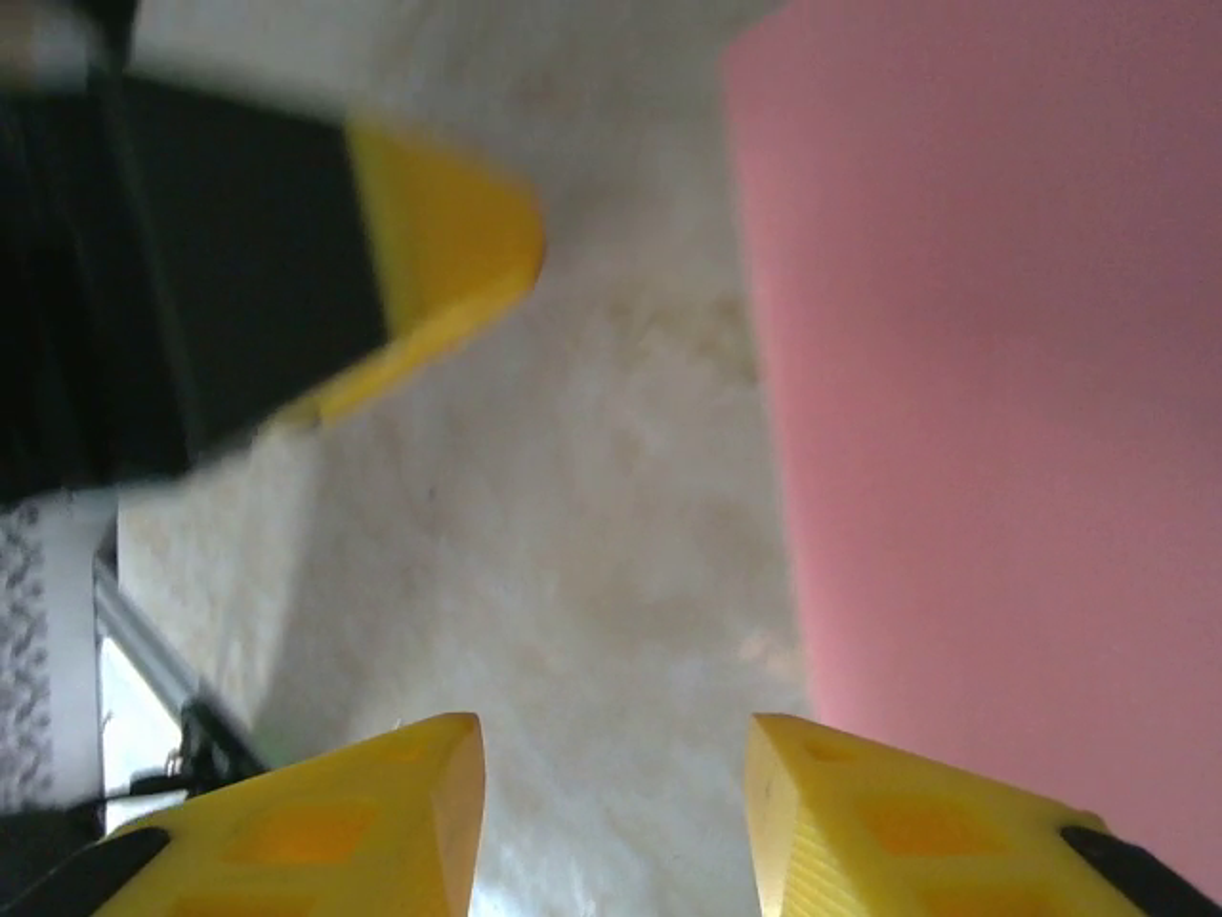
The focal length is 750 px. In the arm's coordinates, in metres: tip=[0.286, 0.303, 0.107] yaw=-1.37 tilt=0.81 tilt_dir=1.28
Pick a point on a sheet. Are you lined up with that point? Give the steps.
Sheet: pixel (993, 383)
Spot straight below the gripper: (917, 591)
Offset right in the image: about 0.014 m
Offset up in the image: about 0.046 m
Image right, in the arm's axes = (cos(yaw), sin(yaw)) = (cos(-1.37), sin(-1.37)) = (0.199, -0.980)
Image up, in the arm's axes = (-sin(yaw), cos(yaw)) = (0.980, 0.199)
Move = offset right * image right + offset up * image up = 0.014 * (0.199, -0.980) + 0.046 * (0.980, 0.199) = (0.048, -0.005) m
Target = tip + move = (0.286, 0.303) + (0.048, -0.005) = (0.334, 0.298) m
Distance to move = sqrt(0.048^2 + (-0.005)^2) = 0.048 m
Lined up (within 0.02 m)? 0.048 >= 0.02, so no
